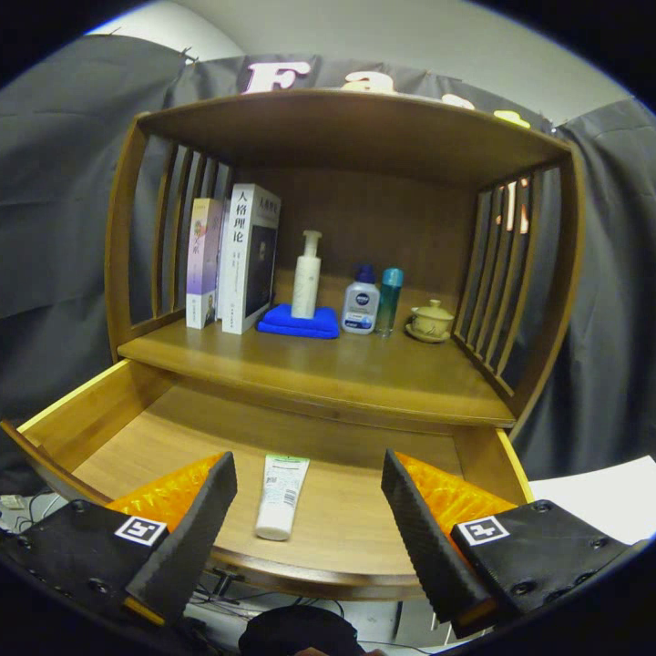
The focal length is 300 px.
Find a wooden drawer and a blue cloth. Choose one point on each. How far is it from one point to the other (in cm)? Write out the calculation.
Wooden drawer: pixel (145, 420), depth ≈ 37.4 cm
Blue cloth: pixel (278, 322), depth ≈ 48.5 cm
Gap in the image plane ≈ 25.5 cm
Depth gap = 48.5 - 37.4 = 11.1 cm
Total distance = sqrt(gap in the image plane^2 + depth gap^2) = sqrt(25.5^2 + 11.1^2) = 27.8 cm
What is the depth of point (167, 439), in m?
0.348
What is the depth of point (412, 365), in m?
0.417
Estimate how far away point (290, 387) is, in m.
0.324
